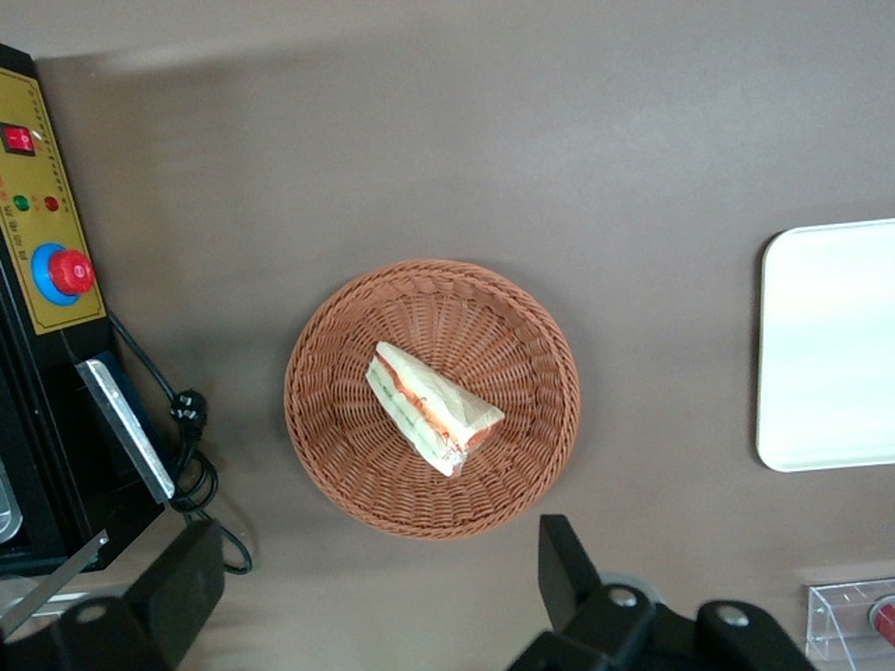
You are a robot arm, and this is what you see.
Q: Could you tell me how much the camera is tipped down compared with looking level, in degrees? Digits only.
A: 78
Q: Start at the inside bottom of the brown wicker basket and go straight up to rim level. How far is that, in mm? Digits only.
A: 44
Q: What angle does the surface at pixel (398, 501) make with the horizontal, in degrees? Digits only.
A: 44
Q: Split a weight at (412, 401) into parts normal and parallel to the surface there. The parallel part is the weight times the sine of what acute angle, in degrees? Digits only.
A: 39
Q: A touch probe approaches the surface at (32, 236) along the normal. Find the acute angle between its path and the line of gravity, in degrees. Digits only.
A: 87
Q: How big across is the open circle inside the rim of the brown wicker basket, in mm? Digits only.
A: 276
